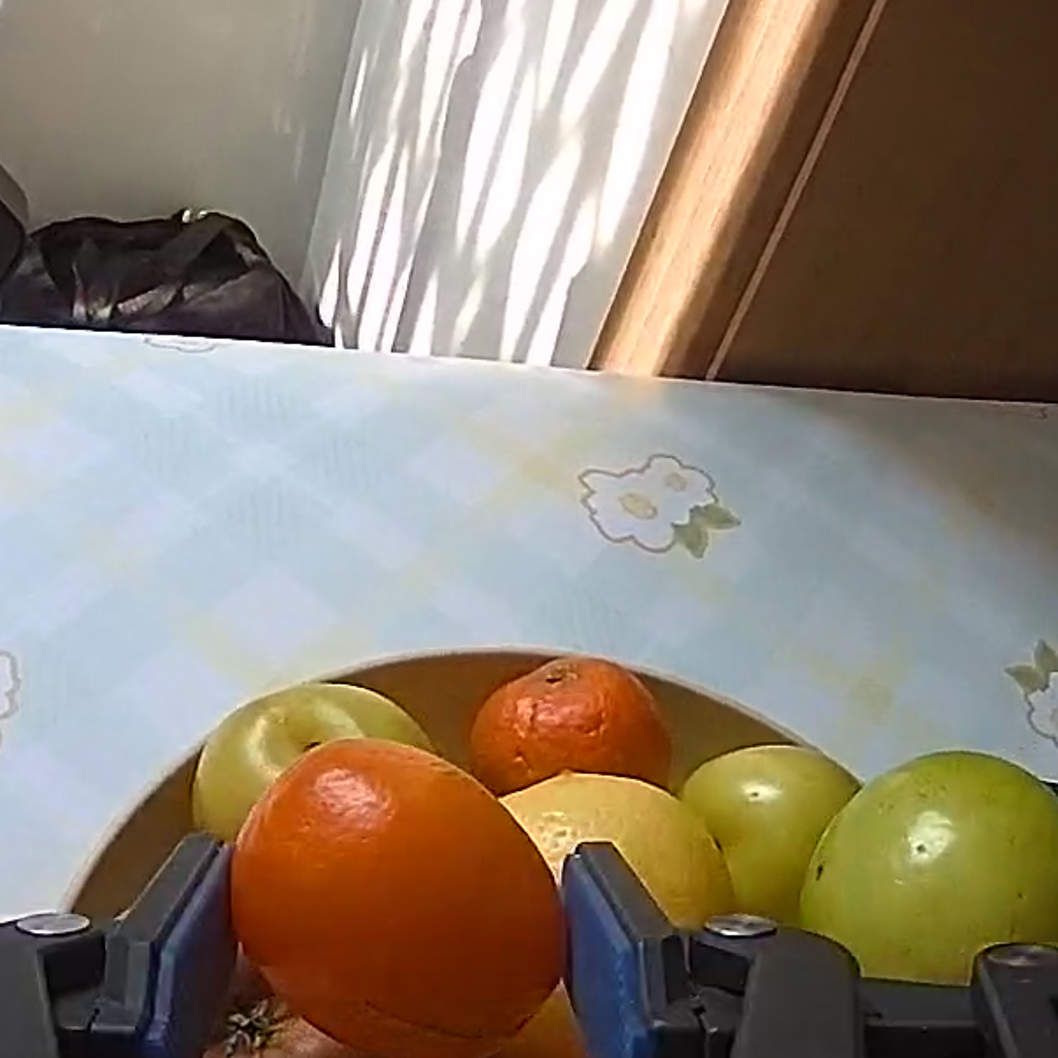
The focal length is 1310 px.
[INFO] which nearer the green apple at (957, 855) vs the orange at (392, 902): The orange
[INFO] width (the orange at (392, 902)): 4.0 cm
